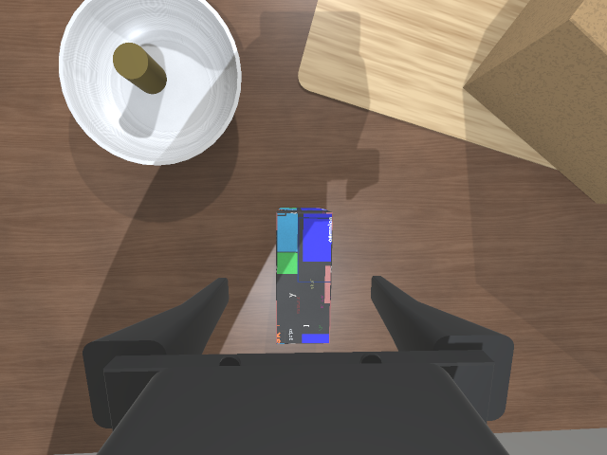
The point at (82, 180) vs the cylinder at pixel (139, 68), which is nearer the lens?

The cylinder at pixel (139, 68), by the look of it.

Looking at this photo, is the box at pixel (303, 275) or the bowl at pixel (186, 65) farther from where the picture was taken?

The bowl is farther.

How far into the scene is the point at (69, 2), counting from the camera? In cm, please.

Around 23.4 cm.

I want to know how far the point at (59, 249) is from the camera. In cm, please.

The depth is 25.5 cm.

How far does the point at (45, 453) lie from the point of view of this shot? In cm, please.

Depth: 27.6 cm.

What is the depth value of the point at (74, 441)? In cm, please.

27.6 cm, roughly.

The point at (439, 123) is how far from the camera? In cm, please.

The point at (439, 123) sits about 25.5 cm away.

